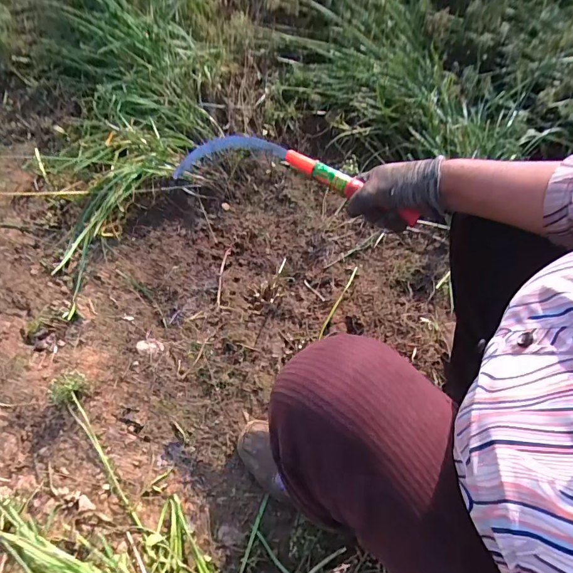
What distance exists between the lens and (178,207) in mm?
1001

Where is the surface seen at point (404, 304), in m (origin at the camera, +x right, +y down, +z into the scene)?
(0.263, 0.041, 0.873)

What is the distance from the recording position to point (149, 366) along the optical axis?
77.2 cm

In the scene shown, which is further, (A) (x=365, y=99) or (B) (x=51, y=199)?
(A) (x=365, y=99)

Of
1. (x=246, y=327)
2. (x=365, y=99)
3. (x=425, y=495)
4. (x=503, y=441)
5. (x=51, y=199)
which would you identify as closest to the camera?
(x=503, y=441)

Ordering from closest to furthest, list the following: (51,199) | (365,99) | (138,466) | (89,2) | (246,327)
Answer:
1. (138,466)
2. (246,327)
3. (51,199)
4. (365,99)
5. (89,2)

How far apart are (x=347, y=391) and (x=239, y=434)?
0.476m

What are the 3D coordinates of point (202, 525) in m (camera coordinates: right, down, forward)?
(-0.140, 0.396, 0.652)

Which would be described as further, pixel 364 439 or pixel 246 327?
pixel 246 327

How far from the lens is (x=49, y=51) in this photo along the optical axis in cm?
126.7

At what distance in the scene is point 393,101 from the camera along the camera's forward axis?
111.9cm

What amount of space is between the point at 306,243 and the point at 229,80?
57.2cm

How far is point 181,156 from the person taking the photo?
103.0 cm

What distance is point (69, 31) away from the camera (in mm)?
1357

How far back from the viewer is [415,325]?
0.841 metres

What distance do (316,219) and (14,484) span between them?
0.814 metres

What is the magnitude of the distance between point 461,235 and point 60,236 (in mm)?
911

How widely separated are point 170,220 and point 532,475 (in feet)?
3.043

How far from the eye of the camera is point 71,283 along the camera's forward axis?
88.6 centimetres

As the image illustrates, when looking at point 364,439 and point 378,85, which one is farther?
point 378,85

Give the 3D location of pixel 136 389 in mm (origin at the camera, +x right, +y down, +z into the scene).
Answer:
(-285, 195, 748)

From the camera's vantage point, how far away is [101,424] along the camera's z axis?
703mm

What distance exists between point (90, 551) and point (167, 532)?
0.116m
